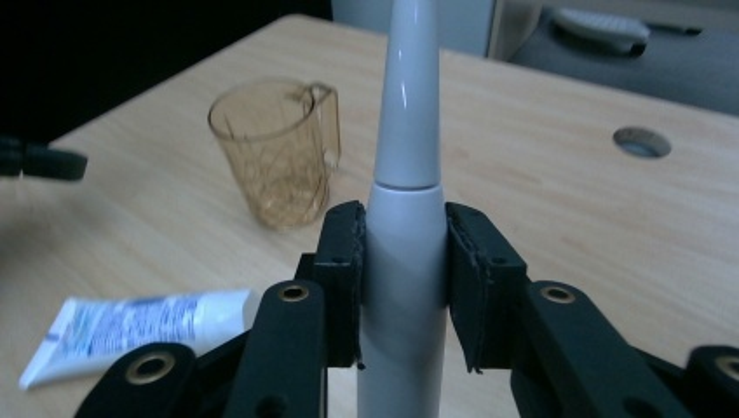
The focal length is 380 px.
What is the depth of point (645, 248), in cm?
28.4
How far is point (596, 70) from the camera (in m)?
1.475
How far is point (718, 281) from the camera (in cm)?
26.2
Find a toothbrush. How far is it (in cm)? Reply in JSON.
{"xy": [403, 295], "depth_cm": 9.0}
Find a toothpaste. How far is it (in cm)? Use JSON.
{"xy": [101, 328], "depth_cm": 24.3}
